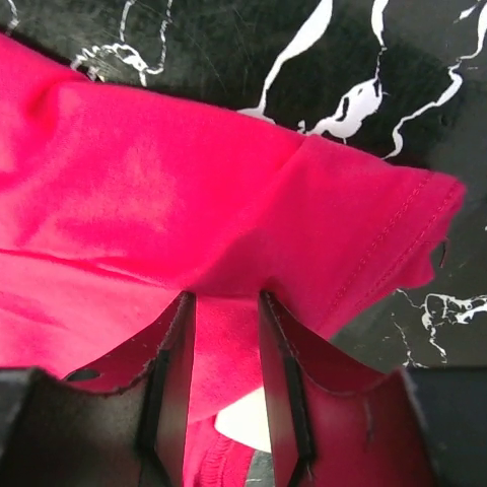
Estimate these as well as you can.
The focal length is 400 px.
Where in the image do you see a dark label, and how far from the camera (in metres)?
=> I don't see a dark label.
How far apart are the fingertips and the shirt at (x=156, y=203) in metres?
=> I'd put it at 0.043 m.
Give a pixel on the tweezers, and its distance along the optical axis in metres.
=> I don't see any tweezers in this image.
